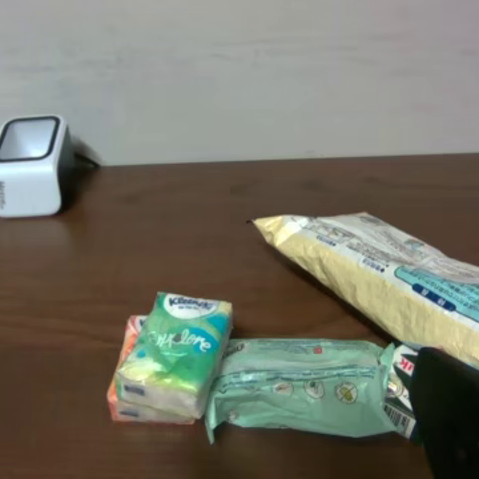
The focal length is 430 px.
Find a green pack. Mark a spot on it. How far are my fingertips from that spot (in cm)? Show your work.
Where the fingertips would meet: pixel (182, 396), depth ≈ 9.5 cm
Green pack: pixel (168, 370), depth ≈ 24.1 cm
Forward = object depth - fingertip depth = 24.1 - 9.5 = 14.6 cm
Right of the fingertips ≈ -0.8 cm
Down from the fingertips ≈ 3.9 cm
Distance = sqrt(forward^2 + right^2 + down^2) = sqrt(14.6^2 + (-0.8)^2 + 3.9^2) = 15.1 cm
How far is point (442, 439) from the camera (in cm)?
8.3
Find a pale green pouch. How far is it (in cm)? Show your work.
Location: (308, 385)
Edge pixels: (212, 391), (386, 385)
Size in pixels = sqrt((386 - 212)^2 + (391 - 385)^2) = 174 px
Real size ≈ 9.5 cm
Distance from the camera = focal length * real size / size in pixels = 430 * 9.5 / 174 = 23.5 cm
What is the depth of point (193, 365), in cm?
24.3
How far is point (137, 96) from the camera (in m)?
0.57
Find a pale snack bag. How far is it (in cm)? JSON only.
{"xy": [446, 305], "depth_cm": 24.6}
